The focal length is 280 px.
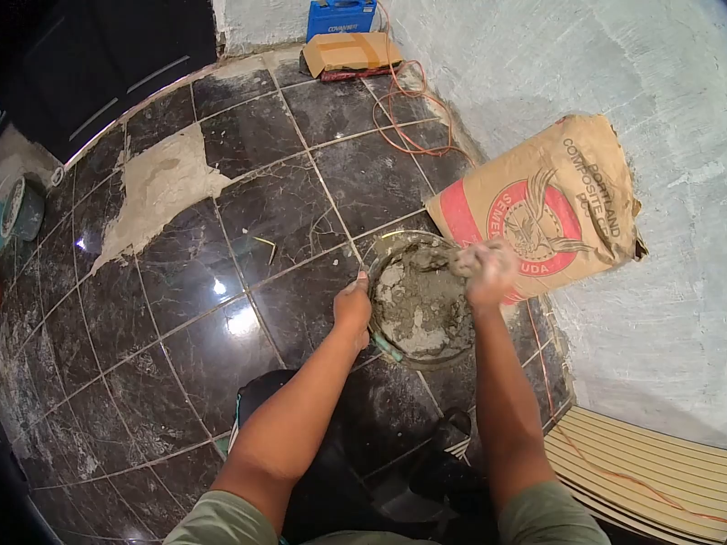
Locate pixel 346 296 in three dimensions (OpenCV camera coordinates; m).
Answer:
(-0.029, 0.040, 0.472)

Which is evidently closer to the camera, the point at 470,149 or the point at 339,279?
the point at 339,279

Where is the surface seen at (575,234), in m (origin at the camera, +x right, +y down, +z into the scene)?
(0.429, -0.079, 0.449)

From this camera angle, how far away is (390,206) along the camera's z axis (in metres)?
0.799

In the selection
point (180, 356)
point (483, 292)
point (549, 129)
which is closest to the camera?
point (483, 292)

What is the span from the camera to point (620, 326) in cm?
56.4

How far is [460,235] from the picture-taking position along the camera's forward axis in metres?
0.686

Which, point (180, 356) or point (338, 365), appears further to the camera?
point (180, 356)

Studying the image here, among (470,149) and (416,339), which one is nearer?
(416,339)

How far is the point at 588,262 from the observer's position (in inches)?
18.65

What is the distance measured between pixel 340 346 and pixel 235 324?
40.2cm

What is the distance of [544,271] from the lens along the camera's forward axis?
1.797 ft

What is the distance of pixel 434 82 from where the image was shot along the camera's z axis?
86.7 centimetres

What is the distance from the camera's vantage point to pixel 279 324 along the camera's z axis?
2.268 ft

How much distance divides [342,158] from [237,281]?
0.463 metres

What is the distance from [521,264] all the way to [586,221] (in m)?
0.190

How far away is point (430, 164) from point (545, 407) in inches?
39.03

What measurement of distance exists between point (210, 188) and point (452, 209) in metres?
0.687

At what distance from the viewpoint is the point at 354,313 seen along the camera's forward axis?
436mm

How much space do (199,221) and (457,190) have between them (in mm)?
714

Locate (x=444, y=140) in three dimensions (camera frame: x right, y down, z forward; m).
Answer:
(0.277, -0.467, 0.883)

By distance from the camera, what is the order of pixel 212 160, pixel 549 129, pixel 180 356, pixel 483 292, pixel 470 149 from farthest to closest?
pixel 470 149, pixel 212 160, pixel 180 356, pixel 549 129, pixel 483 292

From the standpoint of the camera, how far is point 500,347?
14.98 inches
